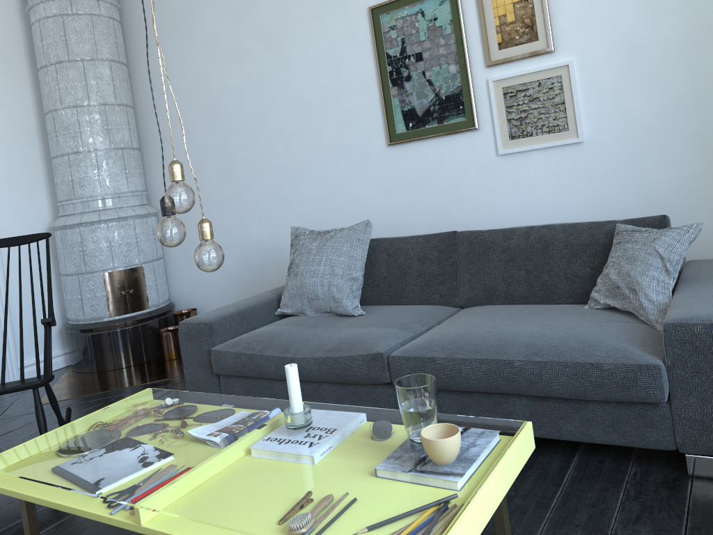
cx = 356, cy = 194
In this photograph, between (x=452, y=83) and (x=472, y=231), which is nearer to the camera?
(x=472, y=231)

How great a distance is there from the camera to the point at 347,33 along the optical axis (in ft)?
12.1

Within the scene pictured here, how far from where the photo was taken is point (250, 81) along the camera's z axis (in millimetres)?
4109

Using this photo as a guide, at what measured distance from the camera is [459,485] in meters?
10.4

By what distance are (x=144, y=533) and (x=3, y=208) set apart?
3.58 metres

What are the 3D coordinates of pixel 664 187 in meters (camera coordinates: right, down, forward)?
(1.43, -0.03, 2.85)

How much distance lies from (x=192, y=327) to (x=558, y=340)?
5.56 feet

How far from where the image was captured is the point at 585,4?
2.96 meters

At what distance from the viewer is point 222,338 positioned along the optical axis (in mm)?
2935

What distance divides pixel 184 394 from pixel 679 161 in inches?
381

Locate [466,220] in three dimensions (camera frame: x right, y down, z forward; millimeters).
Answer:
(605, 144, 3384)

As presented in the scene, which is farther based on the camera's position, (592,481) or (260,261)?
(260,261)

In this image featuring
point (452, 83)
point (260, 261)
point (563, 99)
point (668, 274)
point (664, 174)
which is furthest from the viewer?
point (260, 261)

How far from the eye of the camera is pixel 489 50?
10.6 ft

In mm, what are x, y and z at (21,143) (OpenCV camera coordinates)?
(-2409, -368, 4406)

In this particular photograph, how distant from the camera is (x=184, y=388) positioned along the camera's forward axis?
353 cm

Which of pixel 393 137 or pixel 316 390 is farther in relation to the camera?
pixel 393 137

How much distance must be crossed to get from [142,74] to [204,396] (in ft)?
24.2

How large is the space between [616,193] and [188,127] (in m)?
2.93

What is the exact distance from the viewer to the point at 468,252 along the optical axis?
2981 mm

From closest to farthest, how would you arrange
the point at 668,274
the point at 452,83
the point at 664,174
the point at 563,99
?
the point at 668,274 → the point at 664,174 → the point at 563,99 → the point at 452,83

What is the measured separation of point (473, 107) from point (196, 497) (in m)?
8.40

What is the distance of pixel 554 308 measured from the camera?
2.60 metres
